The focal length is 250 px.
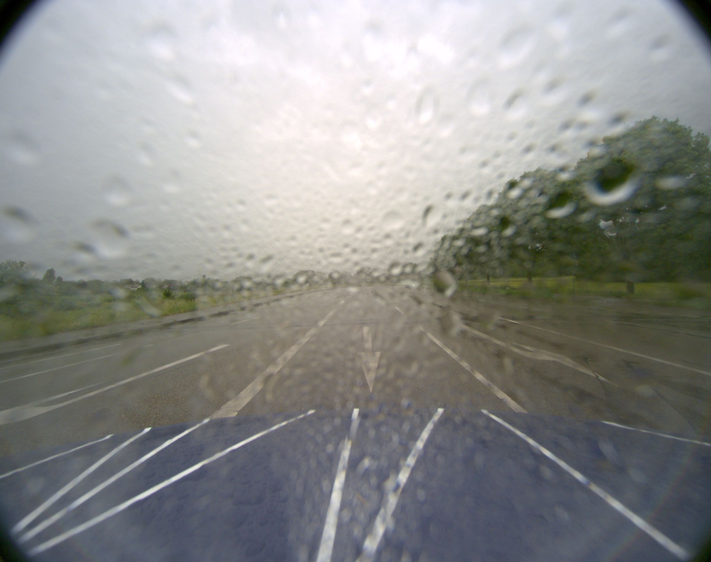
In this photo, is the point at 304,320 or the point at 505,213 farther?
the point at 505,213

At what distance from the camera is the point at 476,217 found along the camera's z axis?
35587 millimetres

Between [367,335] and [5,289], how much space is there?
143 ft

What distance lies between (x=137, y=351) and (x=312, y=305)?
451 inches

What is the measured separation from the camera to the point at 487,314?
1093 centimetres

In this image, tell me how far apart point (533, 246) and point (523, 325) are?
2081 cm

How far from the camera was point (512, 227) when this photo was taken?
23.7 m

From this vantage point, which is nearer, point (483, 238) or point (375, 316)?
point (375, 316)

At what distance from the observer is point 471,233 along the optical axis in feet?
113

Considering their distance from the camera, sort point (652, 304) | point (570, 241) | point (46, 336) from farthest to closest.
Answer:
point (570, 241)
point (652, 304)
point (46, 336)

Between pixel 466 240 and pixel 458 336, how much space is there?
30.7 m

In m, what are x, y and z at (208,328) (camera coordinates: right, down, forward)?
(-6.13, 1.85, 10.32)

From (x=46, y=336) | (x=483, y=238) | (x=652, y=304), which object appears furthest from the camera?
(x=483, y=238)

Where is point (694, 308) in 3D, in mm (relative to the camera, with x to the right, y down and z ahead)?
(14488, 1060, 10708)

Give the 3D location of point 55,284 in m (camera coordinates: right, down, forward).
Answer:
(-37.95, 0.16, 31.43)

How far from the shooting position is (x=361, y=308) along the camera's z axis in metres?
15.1

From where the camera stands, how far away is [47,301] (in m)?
29.7

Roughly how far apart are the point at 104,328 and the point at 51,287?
3451cm

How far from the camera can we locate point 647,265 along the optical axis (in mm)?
41683

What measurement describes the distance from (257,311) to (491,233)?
76.7ft

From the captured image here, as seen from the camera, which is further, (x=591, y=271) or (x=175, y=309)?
(x=591, y=271)

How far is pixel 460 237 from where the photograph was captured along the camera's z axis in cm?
3591

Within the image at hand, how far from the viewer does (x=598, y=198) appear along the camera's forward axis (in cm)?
1473
